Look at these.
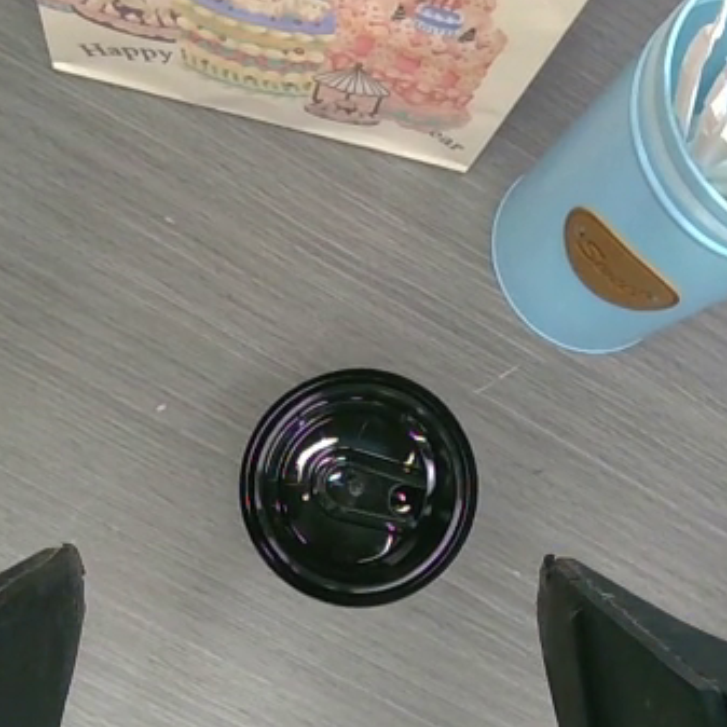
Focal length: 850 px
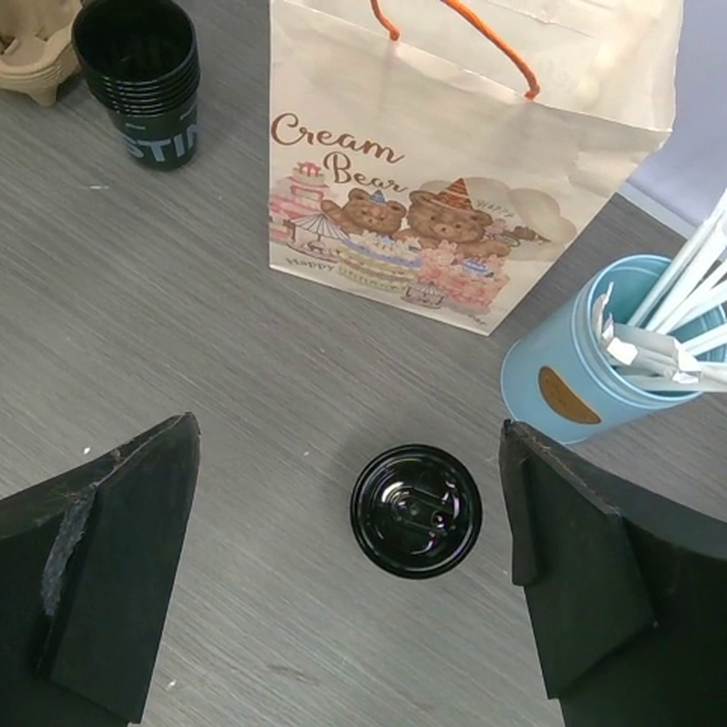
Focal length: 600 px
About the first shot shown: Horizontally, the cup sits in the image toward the right.
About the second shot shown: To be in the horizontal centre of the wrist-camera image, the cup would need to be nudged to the left.
